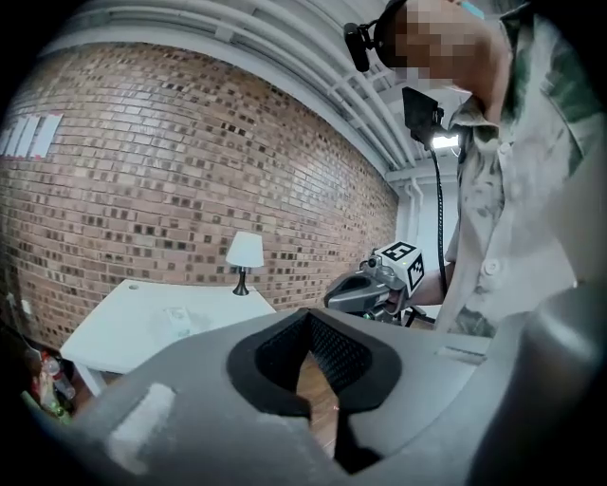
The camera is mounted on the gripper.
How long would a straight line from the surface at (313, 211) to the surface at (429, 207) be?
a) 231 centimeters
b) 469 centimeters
a

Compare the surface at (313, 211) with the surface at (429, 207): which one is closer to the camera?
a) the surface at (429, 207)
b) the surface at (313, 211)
b

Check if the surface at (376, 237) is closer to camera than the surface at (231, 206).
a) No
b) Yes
a

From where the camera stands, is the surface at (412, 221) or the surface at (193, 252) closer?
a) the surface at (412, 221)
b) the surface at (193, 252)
b

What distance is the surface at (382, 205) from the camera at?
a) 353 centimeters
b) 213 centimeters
b

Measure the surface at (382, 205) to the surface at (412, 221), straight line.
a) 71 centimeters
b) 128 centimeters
a

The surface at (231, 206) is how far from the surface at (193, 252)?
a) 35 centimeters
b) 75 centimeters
a

